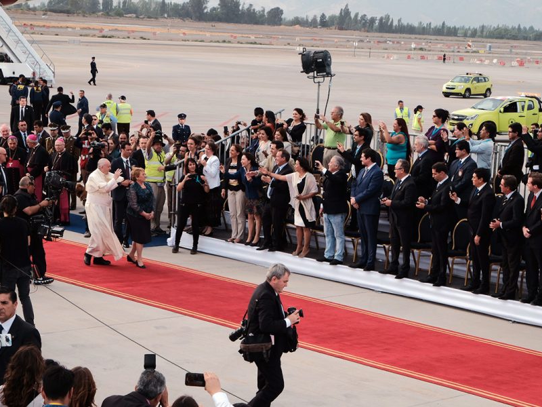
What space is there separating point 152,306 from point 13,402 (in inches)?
250

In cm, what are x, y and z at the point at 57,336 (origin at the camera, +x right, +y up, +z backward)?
(-270, -168, -1095)

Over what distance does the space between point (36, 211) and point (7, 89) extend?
112ft

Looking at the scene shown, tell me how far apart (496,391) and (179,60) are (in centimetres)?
6876

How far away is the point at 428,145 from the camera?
1420cm

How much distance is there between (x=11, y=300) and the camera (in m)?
7.76

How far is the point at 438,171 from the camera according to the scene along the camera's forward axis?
1292 cm

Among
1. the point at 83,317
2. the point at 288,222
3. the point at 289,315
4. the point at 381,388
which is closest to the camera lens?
the point at 289,315

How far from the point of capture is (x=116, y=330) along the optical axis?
11300 millimetres

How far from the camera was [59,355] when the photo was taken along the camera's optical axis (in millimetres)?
10235

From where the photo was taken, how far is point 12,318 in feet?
25.5

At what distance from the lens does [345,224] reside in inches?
580

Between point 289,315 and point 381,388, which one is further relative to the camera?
point 381,388

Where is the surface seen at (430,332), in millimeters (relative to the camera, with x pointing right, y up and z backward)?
(2154, -1743, -11622)

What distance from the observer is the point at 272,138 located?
16.5m

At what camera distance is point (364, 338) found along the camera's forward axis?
11306 mm

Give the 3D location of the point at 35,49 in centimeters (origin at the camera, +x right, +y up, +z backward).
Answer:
(-2004, 1312, -7370)

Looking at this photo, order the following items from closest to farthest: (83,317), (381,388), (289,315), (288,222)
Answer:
(289,315) → (381,388) → (83,317) → (288,222)

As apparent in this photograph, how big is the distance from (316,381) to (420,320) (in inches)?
115

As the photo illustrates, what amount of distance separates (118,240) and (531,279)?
713 centimetres

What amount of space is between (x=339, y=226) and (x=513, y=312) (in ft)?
10.7

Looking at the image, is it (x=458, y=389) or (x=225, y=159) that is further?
(x=225, y=159)

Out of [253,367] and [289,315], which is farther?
[253,367]
